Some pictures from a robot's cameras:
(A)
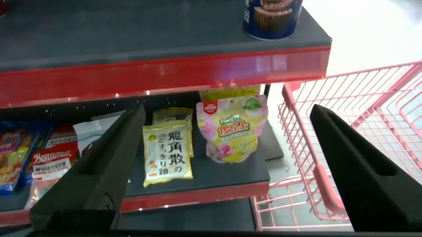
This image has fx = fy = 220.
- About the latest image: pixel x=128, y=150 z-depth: 98 mm
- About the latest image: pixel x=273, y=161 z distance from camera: 1195 mm
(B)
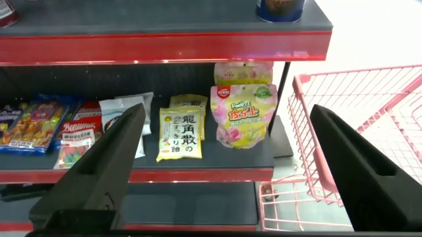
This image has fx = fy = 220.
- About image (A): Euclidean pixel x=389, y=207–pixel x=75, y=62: 284 mm
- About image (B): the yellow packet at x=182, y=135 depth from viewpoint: 665 mm
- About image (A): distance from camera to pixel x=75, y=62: 238 mm
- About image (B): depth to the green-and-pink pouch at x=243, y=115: 581 mm
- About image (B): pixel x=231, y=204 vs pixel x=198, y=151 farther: pixel x=231, y=204
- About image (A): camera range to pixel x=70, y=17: 322 mm
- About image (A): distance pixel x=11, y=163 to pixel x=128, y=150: 715 mm
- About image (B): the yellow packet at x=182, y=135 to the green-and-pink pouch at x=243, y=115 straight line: 202 mm
